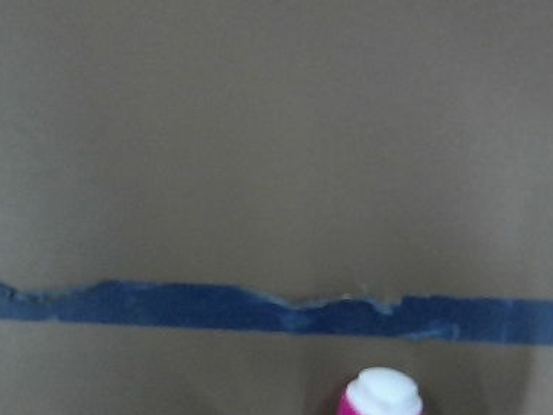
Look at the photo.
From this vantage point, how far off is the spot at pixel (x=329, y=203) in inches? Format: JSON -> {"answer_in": 5.1}
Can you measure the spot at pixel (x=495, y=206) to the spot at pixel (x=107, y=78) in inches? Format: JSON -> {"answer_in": 3.0}
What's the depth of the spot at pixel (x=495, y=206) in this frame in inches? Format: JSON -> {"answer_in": 5.0}
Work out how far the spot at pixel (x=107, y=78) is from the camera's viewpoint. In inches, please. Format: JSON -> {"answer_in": 5.0}
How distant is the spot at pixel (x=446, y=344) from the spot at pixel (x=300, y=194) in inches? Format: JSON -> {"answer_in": 1.7}
